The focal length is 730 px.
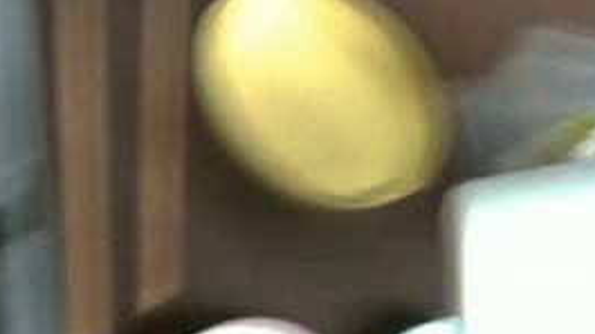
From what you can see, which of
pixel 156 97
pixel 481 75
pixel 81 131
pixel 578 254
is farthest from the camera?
pixel 481 75

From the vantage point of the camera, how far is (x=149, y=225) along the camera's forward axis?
0.44m

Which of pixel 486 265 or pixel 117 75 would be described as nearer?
pixel 486 265

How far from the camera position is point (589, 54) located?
615 millimetres

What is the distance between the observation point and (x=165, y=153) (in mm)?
465

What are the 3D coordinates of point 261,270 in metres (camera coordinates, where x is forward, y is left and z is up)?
(0.460, 0.020, -0.064)

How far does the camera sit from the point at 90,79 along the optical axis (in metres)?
0.46

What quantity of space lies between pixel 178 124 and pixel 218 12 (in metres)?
0.09

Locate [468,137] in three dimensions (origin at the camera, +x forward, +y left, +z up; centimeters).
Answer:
(61.1, -14.6, 2.5)

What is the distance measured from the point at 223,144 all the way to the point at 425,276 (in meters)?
0.17

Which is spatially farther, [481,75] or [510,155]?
[481,75]

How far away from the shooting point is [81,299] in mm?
401

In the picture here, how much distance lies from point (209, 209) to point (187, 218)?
0.65 inches

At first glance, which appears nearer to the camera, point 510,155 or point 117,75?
point 117,75

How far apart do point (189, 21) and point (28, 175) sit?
0.23 meters

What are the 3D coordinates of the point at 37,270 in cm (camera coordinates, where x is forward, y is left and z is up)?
(29.9, 9.5, -3.9)

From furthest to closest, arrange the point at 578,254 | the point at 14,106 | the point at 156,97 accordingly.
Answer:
1. the point at 156,97
2. the point at 14,106
3. the point at 578,254

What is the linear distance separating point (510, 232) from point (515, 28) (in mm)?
567

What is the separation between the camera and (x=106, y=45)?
47.9 centimetres

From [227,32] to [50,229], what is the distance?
0.18 m

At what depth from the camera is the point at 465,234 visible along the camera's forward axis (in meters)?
0.22

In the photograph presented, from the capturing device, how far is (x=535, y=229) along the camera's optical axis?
8.44 inches

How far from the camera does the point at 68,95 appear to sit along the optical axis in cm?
45.1
